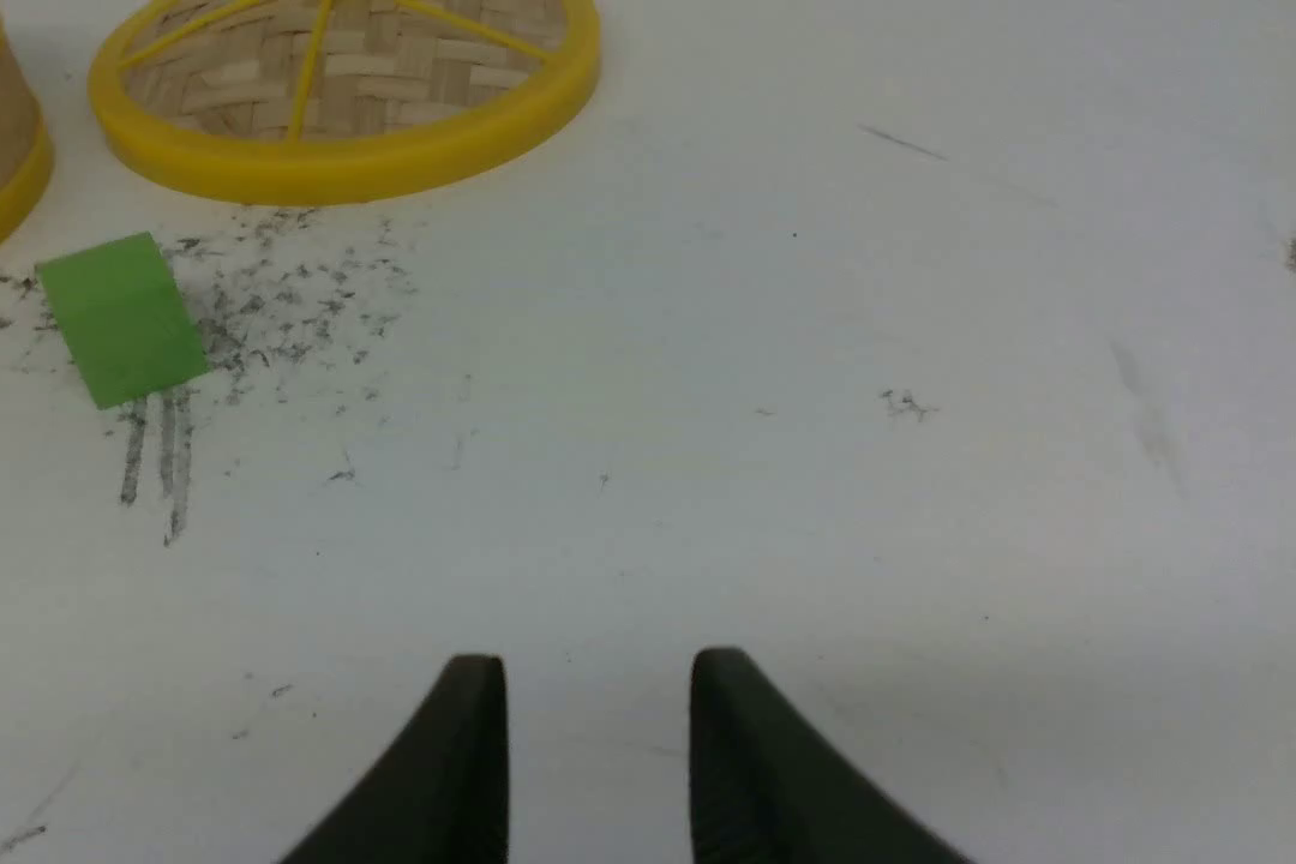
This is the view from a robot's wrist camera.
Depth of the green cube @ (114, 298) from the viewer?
316 millimetres
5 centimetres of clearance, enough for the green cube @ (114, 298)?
yes
